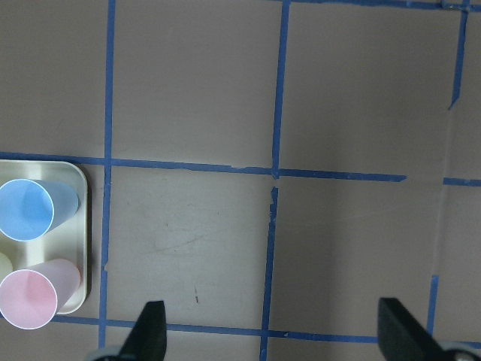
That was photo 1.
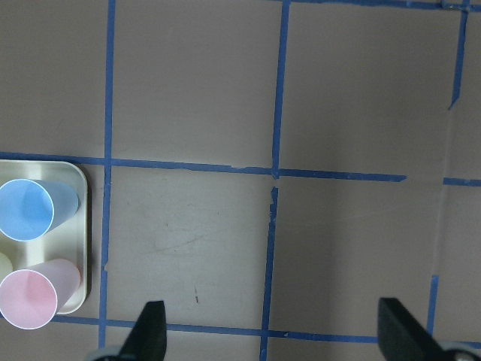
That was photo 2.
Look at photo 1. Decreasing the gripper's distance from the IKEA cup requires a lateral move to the left.
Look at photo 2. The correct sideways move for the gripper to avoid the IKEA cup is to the right.
